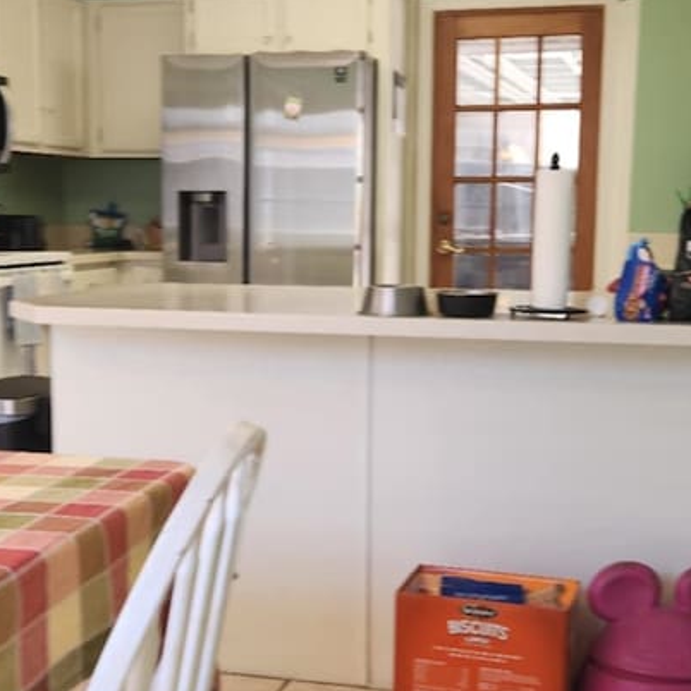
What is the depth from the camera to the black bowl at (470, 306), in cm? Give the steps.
Opposite edges: (436, 303), (496, 304)
Actual span across the line of sight ≈ 12.7 cm
Span in pixels = √((496 − 436)² + (304 − 303)²) = 60 px
Focal length ≈ 1200 px
Distance from the camera = focal length × actual span ÷ span in pixels = 1200 × 12.7 ÷ 60 = 254.0 cm
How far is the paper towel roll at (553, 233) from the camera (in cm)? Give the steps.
Opposite edges: (557, 153), (550, 312)
Actual span across the line of sight ≈ 34.3 cm
Span in pixels = √((557 − 550)² + (312 − 153)²) = 159 px
Distance from the camera = focal length × actual span ÷ span in pixels = 1200 × 34.3 ÷ 159 = 258.9 cm
